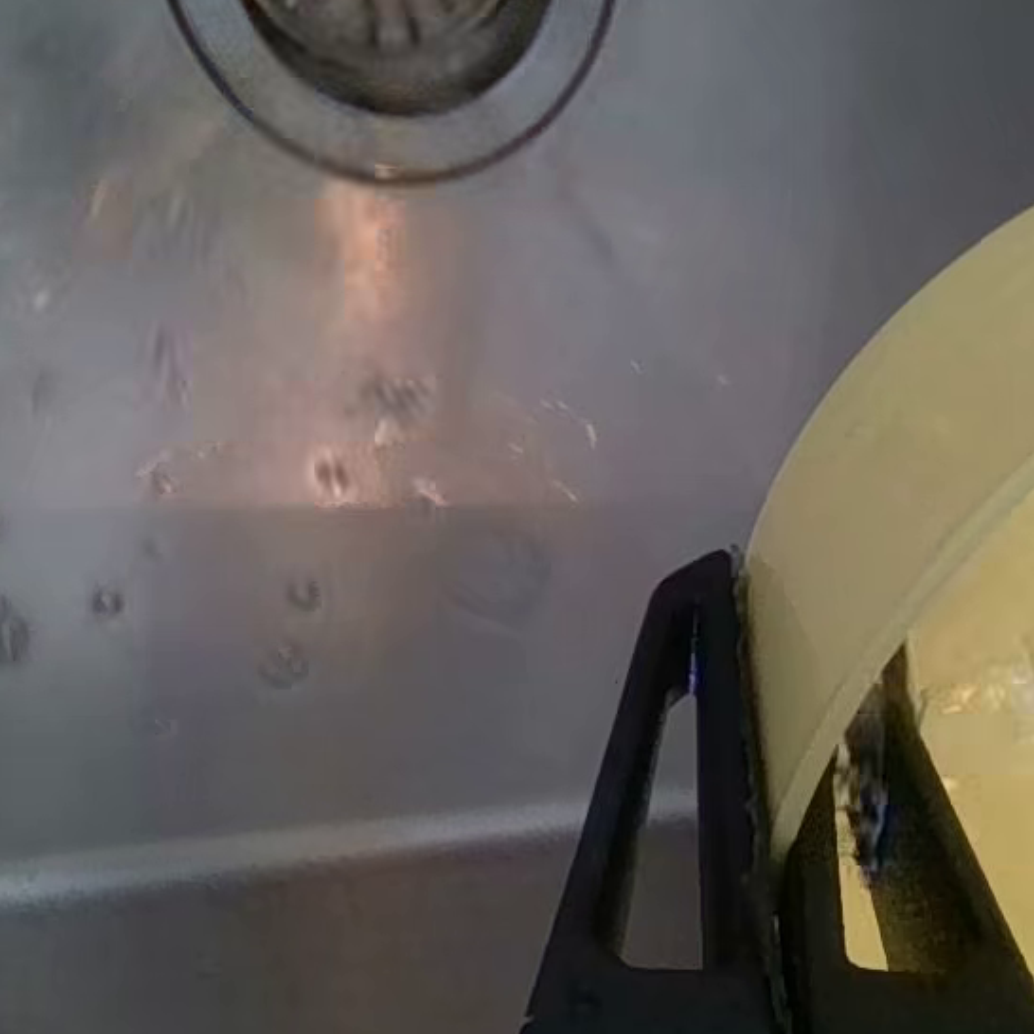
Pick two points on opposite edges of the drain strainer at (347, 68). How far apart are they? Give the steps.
Real size ≈ 10.7 cm
Edges: (205, 68), (586, 68)
Size in pixels = 586 - 205 = 381 px
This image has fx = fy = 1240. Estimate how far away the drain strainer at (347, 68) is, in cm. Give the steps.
Depth = focal length * real size / size in pixels = 1240 * 10.7 / 381 = 34.8 cm
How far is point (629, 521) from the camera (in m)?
0.419
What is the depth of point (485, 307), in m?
0.374
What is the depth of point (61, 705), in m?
0.359
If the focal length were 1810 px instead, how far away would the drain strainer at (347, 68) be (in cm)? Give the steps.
Depth = focal length * real size / size in pixels = 1810 * 10.7 / 381 = 50.8 cm
